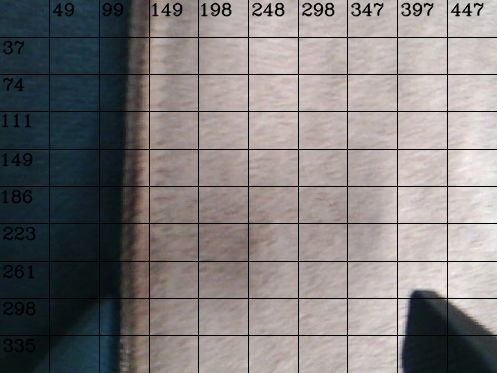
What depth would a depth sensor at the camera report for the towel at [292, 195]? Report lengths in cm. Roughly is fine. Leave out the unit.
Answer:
13
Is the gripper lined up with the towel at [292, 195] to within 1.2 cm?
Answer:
nope
